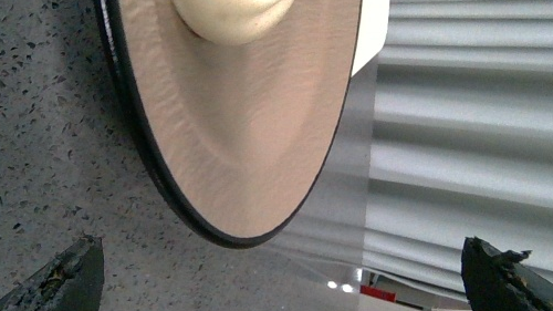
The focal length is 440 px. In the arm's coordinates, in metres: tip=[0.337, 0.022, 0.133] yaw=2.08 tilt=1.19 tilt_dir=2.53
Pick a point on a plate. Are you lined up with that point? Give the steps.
Plate: at (249, 135)
Spot straight below the gripper: (15, 209)
Error right in the picture: about 0.098 m
Error up in the picture: about 0.019 m
Picture right, in the arm's axes = (cos(yaw), sin(yaw)) = (cos(2.08), sin(2.08)) = (-0.487, 0.873)
Picture up, in the arm's axes = (-sin(yaw), cos(yaw)) = (-0.873, -0.487)
Move = error right * picture right + error up * picture up = 0.098 * (-0.487, 0.873) + 0.019 * (-0.873, -0.487) = (-0.064, 0.076) m
Goal = tip + move = (0.337, 0.022) + (-0.064, 0.076) = (0.273, 0.098) m
Distance to move = sqrt((-0.064)^2 + 0.076^2) = 0.099 m
Lined up (within 0.02 m)? 0.099 >= 0.02, so no
